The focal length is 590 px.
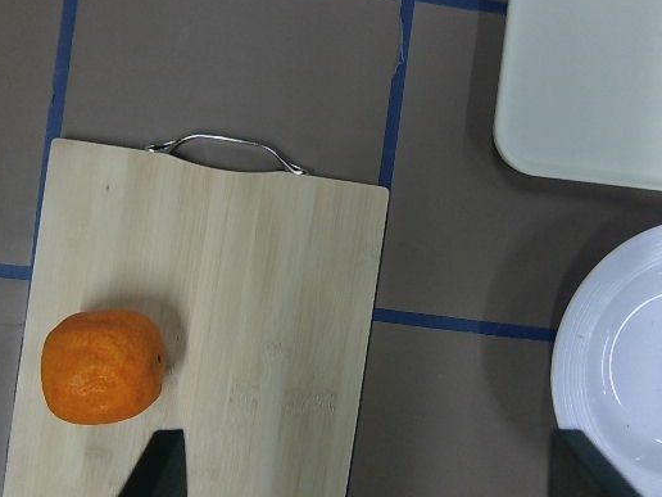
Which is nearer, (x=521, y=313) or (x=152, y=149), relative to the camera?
(x=152, y=149)

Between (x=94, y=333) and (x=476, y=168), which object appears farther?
(x=476, y=168)

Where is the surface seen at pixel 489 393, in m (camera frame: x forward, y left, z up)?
(0.460, -0.121, -0.111)

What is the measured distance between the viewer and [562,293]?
0.461 meters

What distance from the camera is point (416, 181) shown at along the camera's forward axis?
446 millimetres

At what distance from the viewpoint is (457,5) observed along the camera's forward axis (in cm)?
44.1

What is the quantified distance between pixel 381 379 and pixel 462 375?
0.062 meters

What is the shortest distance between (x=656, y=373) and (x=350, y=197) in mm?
272

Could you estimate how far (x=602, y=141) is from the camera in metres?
0.452

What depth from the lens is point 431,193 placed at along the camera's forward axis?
0.447 meters

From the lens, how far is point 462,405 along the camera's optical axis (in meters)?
0.458

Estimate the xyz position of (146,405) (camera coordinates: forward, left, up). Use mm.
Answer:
(381, 118, -100)

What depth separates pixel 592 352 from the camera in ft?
1.464

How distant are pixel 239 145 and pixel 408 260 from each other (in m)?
0.152

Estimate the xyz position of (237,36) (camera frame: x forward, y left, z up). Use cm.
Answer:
(43.0, 6.8, 15.6)

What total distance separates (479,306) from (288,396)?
0.159 metres

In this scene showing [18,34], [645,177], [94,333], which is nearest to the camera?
[94,333]

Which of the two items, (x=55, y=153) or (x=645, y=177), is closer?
(x=55, y=153)

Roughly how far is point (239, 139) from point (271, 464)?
24.0 centimetres

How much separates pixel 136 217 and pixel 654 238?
37.5 centimetres

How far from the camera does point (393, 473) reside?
1.500 ft

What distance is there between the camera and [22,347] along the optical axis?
1.380ft

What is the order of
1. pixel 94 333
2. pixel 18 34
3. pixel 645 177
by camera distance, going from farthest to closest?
1. pixel 645 177
2. pixel 18 34
3. pixel 94 333
